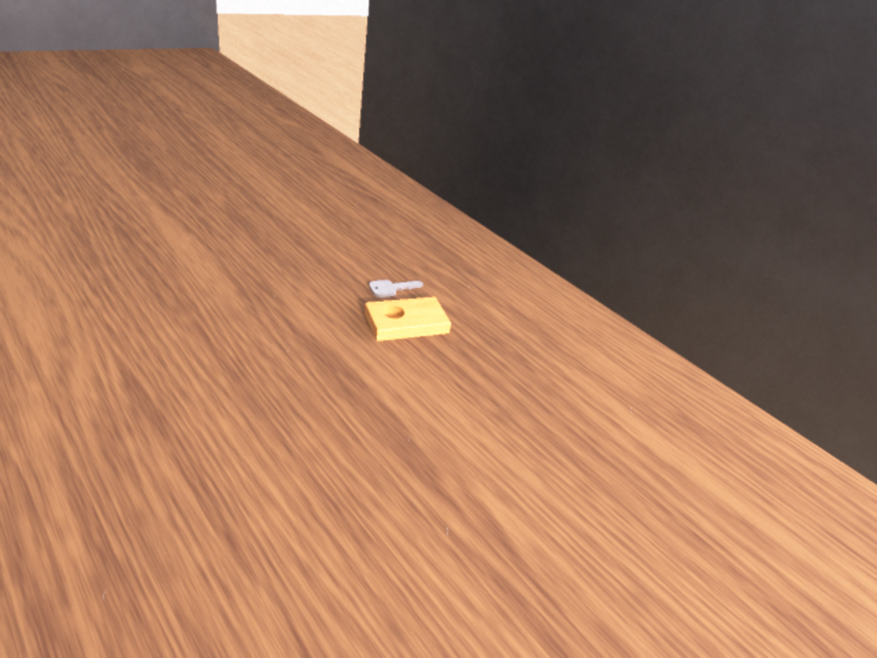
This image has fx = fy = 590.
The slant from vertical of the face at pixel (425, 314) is 90°.
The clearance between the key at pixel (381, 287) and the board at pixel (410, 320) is 2 cm.
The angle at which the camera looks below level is 37°.
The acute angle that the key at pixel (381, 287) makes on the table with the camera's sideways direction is 24°.
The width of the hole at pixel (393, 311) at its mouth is 2 cm.
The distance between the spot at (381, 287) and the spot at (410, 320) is 6 cm.
